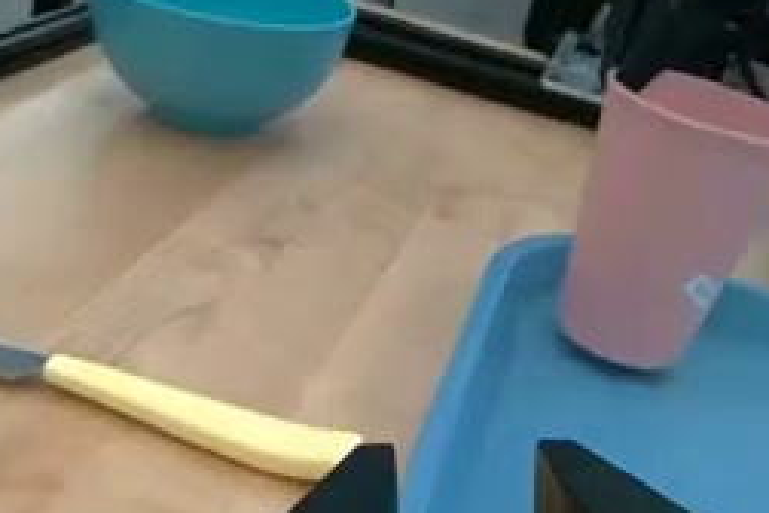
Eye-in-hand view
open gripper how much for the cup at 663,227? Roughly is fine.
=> Best guess: 65 mm.
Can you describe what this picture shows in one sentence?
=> A wooden tabletop holds a teal bowl, a utensil with a pale yellow handle, and a blue tray with a pink cup on it, with dark gripper tips visible at the bottom edge.
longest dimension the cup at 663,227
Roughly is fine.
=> I'd put the cup at 663,227 at 122 mm.
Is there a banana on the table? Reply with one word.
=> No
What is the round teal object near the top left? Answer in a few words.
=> A teal bowl.
